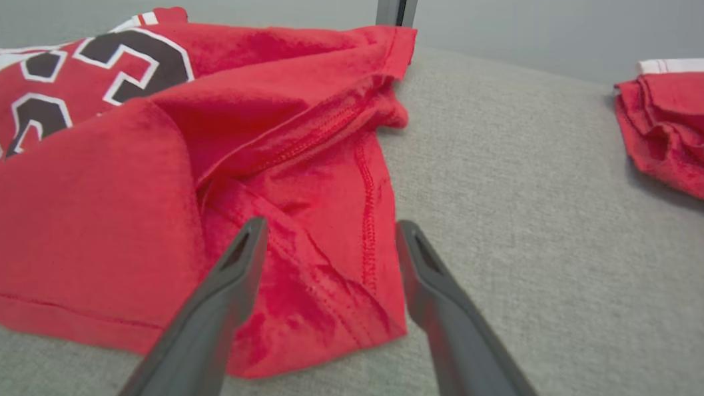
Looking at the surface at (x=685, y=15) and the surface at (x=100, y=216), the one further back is the surface at (x=685, y=15).
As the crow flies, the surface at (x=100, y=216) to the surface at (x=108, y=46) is 8.9 centimetres.
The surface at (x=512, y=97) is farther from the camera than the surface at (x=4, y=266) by 14.7 centimetres.
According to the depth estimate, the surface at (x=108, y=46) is 14.6 centimetres from the camera.
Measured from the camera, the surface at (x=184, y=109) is 12.4 centimetres away.
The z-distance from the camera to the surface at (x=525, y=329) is 13.0 centimetres.
